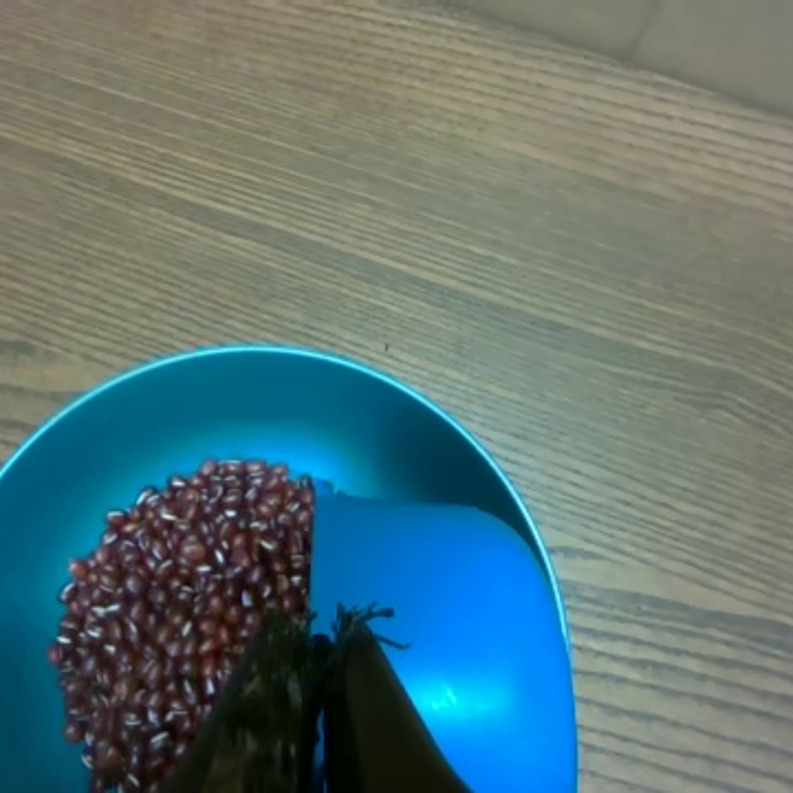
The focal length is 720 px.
**Question:** how far to the bowl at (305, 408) from the fingertips
(A) 0.087m (B) 0.141m (C) 0.054m (D) 0.033m
**Answer:** B

